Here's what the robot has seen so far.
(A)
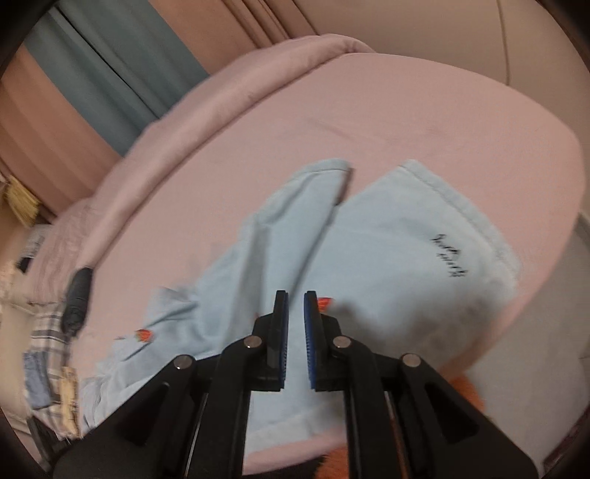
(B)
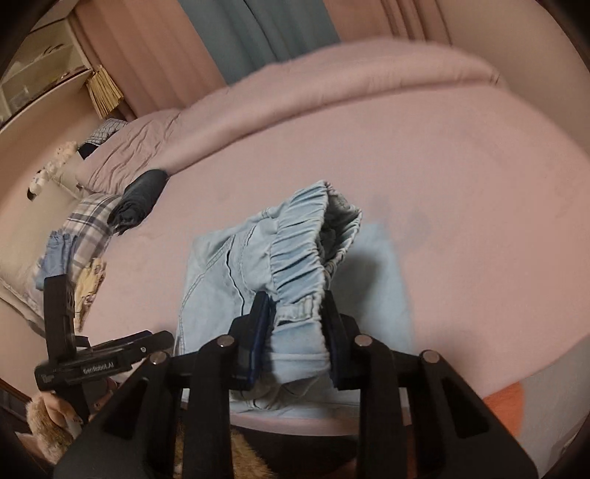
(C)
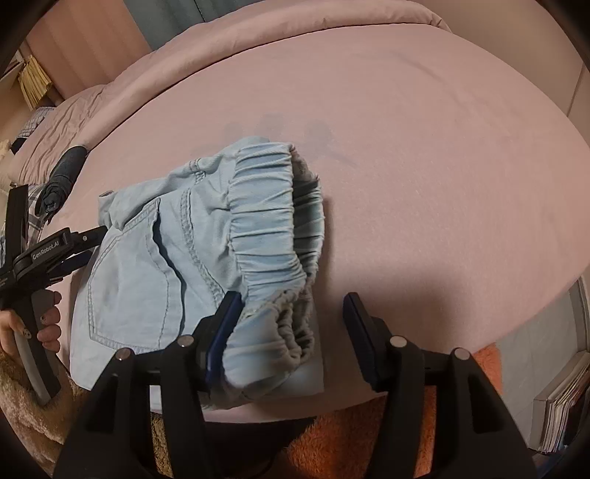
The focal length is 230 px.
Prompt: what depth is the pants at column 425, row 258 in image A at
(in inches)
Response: 6.4 inches

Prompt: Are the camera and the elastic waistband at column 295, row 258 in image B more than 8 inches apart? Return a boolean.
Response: False

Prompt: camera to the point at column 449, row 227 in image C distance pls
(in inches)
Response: 5.1 inches

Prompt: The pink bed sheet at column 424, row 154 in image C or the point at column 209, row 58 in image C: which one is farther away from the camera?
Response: The point at column 209, row 58 in image C

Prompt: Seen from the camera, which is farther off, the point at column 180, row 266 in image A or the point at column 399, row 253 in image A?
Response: The point at column 180, row 266 in image A

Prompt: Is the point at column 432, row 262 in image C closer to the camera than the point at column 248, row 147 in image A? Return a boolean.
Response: True

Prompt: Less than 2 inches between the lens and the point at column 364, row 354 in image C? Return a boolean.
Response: False

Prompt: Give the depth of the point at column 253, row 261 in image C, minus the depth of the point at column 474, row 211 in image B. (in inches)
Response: -5.1 inches

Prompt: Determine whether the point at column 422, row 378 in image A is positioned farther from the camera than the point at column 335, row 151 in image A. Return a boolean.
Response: False

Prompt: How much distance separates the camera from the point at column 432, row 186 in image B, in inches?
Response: 10.8 inches

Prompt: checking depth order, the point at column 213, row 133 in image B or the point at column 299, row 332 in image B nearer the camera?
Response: The point at column 299, row 332 in image B

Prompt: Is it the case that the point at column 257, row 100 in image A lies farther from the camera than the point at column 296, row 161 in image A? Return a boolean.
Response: True

